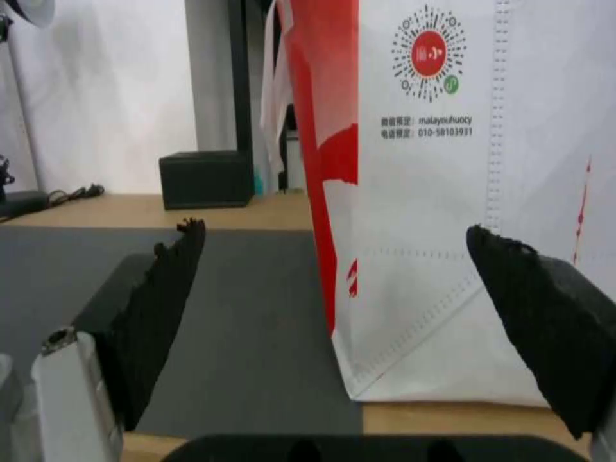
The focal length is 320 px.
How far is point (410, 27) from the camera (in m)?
0.20
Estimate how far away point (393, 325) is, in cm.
22.9
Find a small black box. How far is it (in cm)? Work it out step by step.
Pixel: (215, 178)
Endpoints: (161, 181), (252, 178)
Span in pixels = sqrt((252 - 161)**2 + (181 - 178)**2) = 91 px
Actual span ~ 21.2 cm
Depth = focal length * actual span / span in pixels = 320 * 21.2 / 91 = 74.5 cm
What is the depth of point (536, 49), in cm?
18.9
